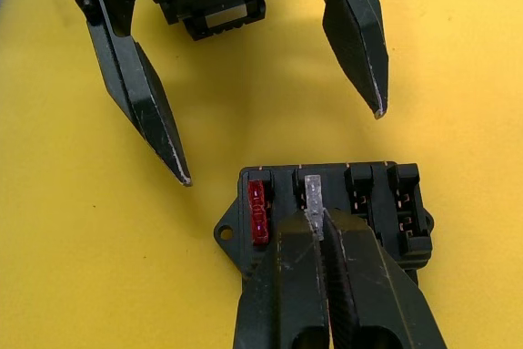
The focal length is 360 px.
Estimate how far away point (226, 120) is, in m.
0.154
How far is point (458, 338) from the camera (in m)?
0.127
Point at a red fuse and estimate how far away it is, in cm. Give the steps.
Position in the image: (259, 224)
Endpoints: (255, 180), (261, 244)
Apparent size = sqrt((261 - 255)^2 + (244 - 180)^2) = 64 px
True size: about 2.2 cm
Distance from the camera = focal length * true size / apparent size = 360 * 2.2 / 64 = 12.4 cm
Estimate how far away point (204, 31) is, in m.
0.162
